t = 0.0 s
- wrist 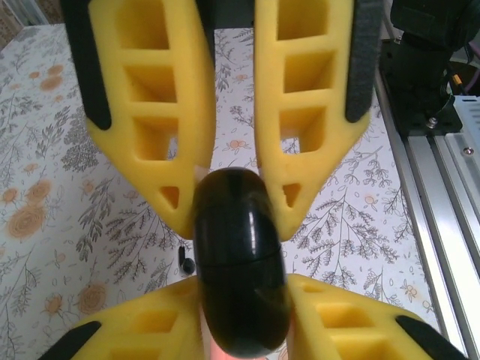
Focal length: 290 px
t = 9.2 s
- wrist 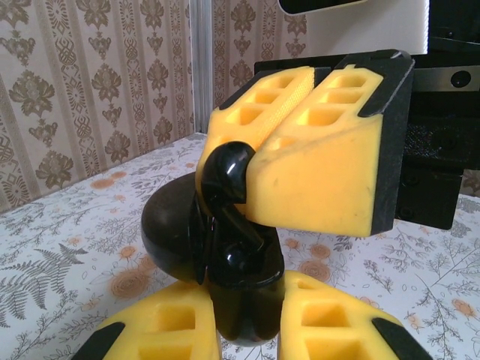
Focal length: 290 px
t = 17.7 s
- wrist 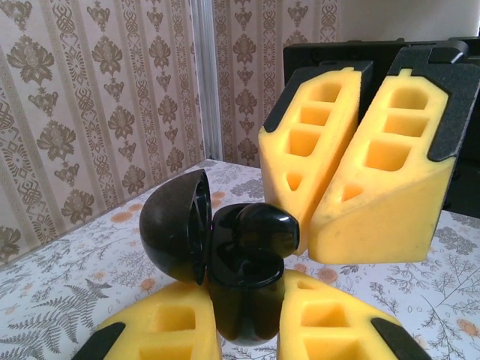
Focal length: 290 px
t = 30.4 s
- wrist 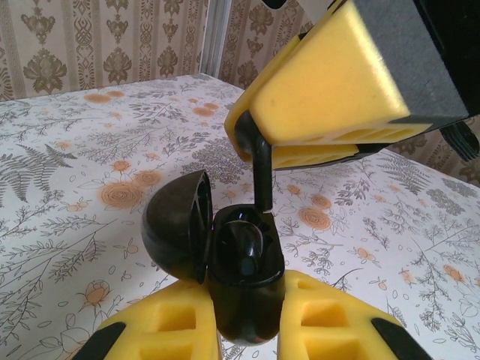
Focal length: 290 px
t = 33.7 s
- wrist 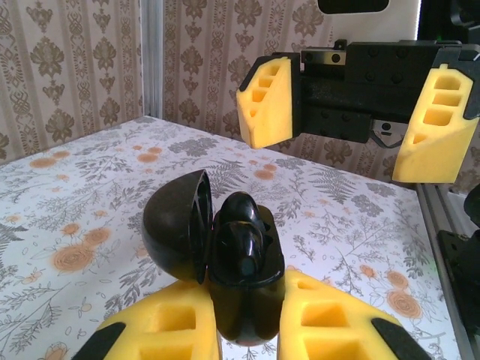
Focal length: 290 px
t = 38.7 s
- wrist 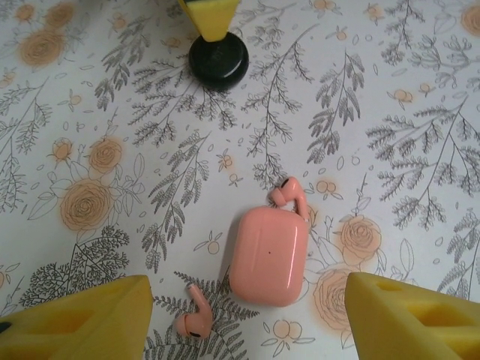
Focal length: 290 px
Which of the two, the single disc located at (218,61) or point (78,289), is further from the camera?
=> The single disc located at (218,61).
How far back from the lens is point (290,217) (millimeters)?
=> 185 mm.
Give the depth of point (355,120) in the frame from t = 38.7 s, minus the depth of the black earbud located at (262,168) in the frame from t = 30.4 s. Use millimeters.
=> 137 mm.
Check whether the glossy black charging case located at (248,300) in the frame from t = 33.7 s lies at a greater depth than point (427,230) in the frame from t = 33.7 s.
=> No.
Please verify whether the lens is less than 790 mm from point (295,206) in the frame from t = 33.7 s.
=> Yes.
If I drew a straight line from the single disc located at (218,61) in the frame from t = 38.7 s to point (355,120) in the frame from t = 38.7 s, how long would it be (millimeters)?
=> 116 mm.
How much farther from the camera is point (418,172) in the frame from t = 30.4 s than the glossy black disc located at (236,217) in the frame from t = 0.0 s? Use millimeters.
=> 477 mm.
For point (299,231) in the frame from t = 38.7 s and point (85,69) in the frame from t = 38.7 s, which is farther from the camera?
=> Point (85,69) in the frame from t = 38.7 s.
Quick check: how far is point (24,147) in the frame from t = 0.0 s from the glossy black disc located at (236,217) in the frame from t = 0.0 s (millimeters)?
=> 481 mm.
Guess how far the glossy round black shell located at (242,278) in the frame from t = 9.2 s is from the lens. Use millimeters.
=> 69 mm.
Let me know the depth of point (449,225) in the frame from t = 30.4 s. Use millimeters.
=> 406 mm.
